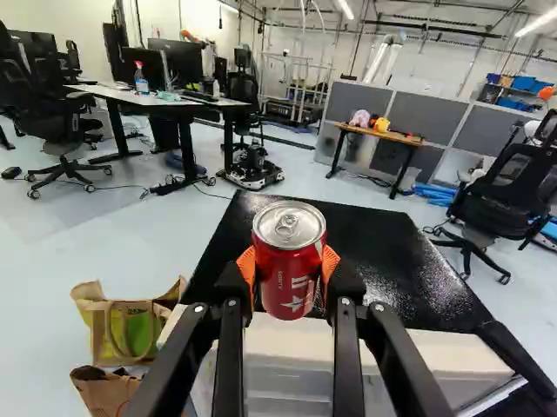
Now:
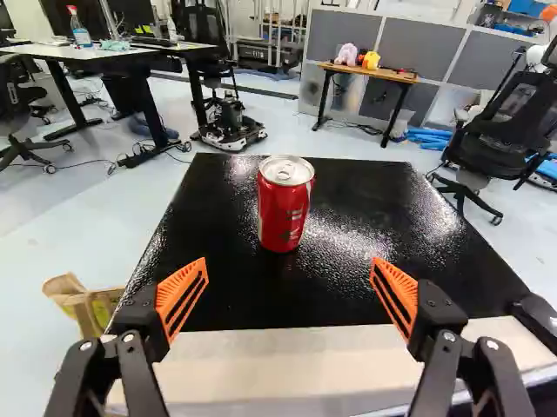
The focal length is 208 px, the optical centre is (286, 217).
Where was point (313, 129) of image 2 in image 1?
[327, 176]
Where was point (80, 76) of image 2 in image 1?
[128, 114]
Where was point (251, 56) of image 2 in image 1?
[277, 111]
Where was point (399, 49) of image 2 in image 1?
[408, 117]
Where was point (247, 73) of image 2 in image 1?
[273, 125]
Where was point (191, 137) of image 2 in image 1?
[217, 174]
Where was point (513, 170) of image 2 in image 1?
[517, 231]
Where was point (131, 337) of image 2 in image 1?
moved
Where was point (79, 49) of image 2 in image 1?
[138, 95]
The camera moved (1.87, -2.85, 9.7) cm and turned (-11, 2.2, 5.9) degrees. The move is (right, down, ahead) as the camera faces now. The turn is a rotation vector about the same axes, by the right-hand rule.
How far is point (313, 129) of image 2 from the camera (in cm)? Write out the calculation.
Same point in image 1: (327, 176)
Lens distortion: small
Corrected for the turn = (327, 176) rotated by (11, -2.2, -5.9) degrees = (314, 129)
Shift in x = 314 - 313 = 1 px, too small to triangulate
Depth by eye ~ 266.1 cm
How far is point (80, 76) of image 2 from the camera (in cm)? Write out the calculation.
Same point in image 1: (128, 114)
Lens distortion: too large to triangulate
Depth by eye ~ 358.4 cm
